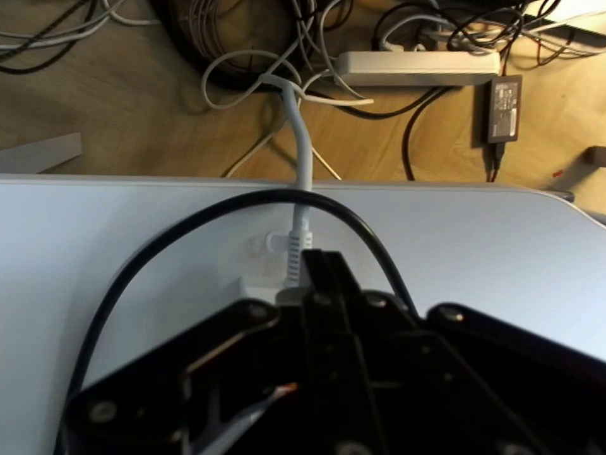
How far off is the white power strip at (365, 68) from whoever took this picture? I'd estimate 34.5 inches.
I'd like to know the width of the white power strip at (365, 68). That'd be about 2.6 inches.
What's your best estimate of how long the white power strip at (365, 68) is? I'd guess 12.7 inches.
